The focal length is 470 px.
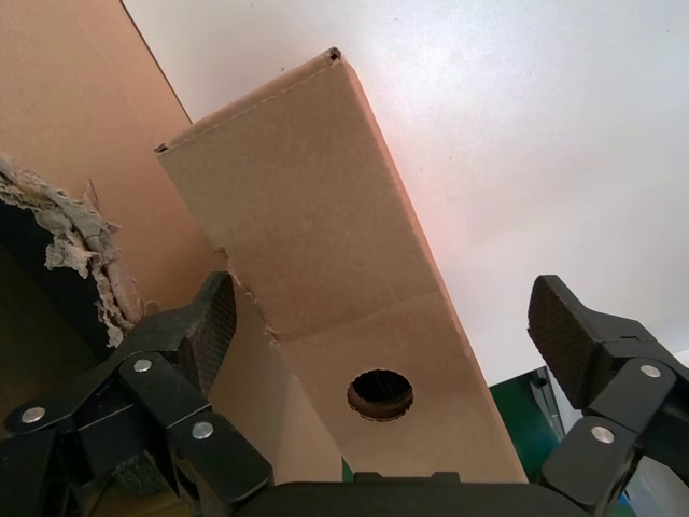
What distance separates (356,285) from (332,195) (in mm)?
25

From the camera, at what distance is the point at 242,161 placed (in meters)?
0.11

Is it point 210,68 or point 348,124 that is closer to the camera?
point 348,124

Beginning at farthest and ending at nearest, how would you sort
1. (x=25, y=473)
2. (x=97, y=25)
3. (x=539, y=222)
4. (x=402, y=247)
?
(x=539, y=222) → (x=97, y=25) → (x=402, y=247) → (x=25, y=473)

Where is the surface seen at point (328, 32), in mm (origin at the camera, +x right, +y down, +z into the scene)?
(-9, -129, 268)

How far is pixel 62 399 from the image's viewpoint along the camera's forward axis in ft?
0.32

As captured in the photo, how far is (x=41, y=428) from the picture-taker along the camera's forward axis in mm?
90

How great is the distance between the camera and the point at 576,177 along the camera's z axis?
0.31 meters

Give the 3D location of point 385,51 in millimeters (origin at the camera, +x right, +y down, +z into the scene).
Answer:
(24, -121, 273)

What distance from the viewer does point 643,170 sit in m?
0.31

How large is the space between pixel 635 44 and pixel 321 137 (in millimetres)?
268

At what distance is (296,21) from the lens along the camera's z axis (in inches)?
10.42

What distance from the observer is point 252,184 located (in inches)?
4.26

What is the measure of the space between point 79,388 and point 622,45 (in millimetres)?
323

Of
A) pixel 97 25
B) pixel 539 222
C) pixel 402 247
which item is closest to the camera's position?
pixel 402 247

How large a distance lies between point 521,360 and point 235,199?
344 mm

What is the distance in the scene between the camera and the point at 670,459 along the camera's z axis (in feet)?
0.32

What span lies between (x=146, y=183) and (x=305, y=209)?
0.14 meters

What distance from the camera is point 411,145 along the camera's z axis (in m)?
0.30

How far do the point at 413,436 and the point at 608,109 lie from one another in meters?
0.26

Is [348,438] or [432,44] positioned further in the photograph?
[432,44]

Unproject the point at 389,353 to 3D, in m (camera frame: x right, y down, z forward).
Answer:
(0.013, 0.027, 0.131)

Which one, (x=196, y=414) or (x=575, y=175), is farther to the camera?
(x=575, y=175)
